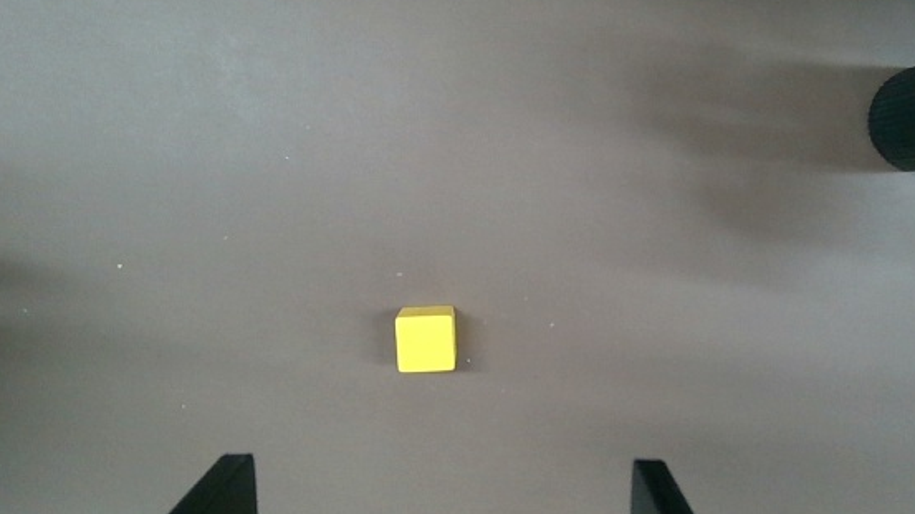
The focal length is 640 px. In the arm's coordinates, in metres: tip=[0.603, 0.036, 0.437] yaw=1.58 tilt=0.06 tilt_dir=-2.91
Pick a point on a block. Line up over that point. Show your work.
Block: at (424, 326)
Spot straight below the gripper: (483, 280)
Gap right in the image: about -0.050 m
Gap up in the image: about -0.034 m
Image right, in the arm's axes = (cos(yaw), sin(yaw)) = (cos(1.58), sin(1.58)) = (-0.009, 1.000)
Image up, in the arm's axes = (-sin(yaw), cos(yaw)) = (-1.000, -0.009)
Move = gap right * image right + gap up * image up = -0.050 * (-0.009, 1.000) + (-0.034) * (-1.000, -0.009) = (0.034, -0.050) m
New position = tip + move = (0.603, 0.036) + (0.034, -0.050) = (0.637, -0.014) m
Length of the move = sqrt(0.034^2 + (-0.050)^2) = 0.060 m
Lined up already (within 0.02 m)? 0.060 >= 0.02, so no
